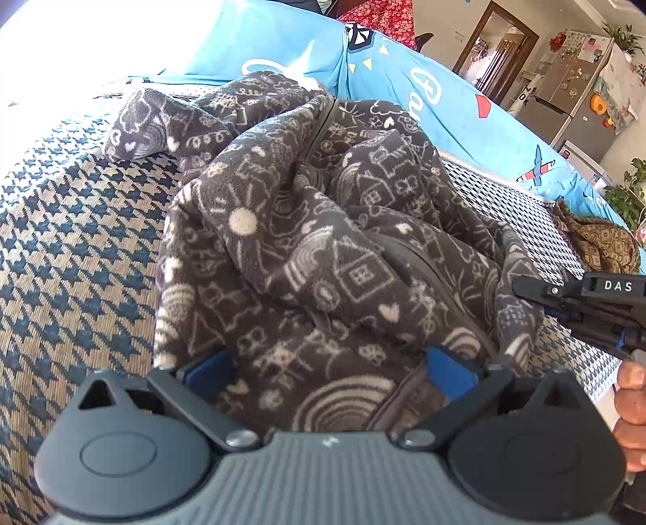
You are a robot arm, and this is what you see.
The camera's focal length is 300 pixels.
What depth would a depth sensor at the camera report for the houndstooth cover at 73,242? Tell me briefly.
Estimated at 6.1 inches.
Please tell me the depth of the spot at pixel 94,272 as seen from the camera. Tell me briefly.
Around 6.0 inches.
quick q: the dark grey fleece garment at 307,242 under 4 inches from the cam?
no
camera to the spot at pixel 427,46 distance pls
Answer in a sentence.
It's 110.7 inches away.
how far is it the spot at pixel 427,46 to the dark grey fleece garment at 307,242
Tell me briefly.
Roughly 162.6 inches.
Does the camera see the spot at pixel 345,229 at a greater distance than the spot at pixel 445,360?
yes
